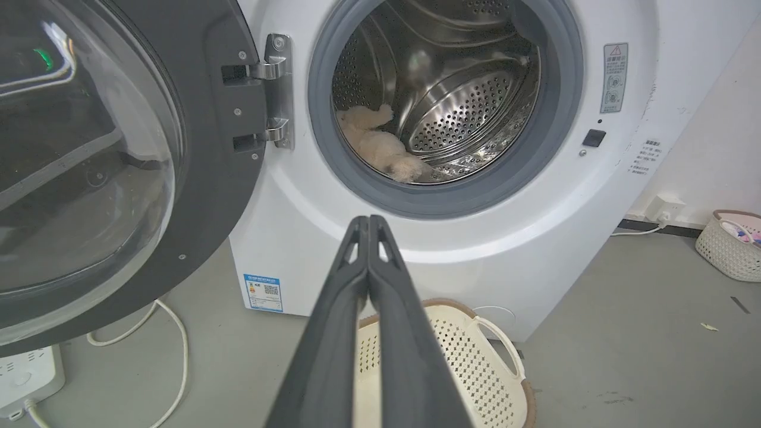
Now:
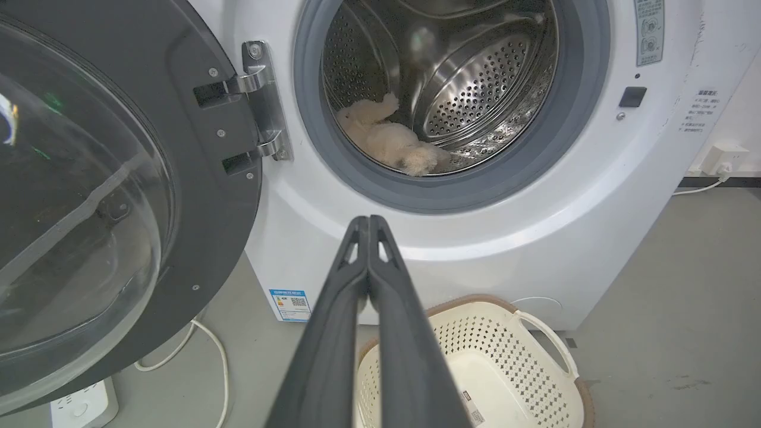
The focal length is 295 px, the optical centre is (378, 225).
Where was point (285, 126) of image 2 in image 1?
[292, 117]
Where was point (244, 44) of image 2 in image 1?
[269, 35]
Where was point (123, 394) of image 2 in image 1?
[71, 367]
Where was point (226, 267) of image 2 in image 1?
[215, 241]
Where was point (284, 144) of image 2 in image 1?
[289, 133]
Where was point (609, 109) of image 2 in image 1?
[574, 146]
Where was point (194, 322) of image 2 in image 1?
[157, 301]
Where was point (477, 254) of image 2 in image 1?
[448, 260]
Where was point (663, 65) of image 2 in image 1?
[621, 115]
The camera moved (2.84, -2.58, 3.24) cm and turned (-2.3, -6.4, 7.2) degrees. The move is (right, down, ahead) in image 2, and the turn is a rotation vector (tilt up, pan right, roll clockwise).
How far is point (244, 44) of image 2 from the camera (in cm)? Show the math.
Match in image 1: (269, 35)
Lens distortion: small
Without the rotation = (269, 35) rotated by (2.3, 6.4, -7.2) degrees = (280, 39)
Parallax in x = 280 - 244 = 36 px
Pixels from centre = 280 - 378 = -98 px
Depth = (focal length × move right - pixels from centre × move ahead) / parallax = (295 × 2.84 - (-98) × 3.24) / 36 = (837.8 - (-317.52)) / 36 = 1155.32 / 36 = 32.1 cm
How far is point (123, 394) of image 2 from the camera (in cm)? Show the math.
Match in image 1: (71, 367)
Lens distortion: too large to triangulate
Depth ≈ 57.8 cm
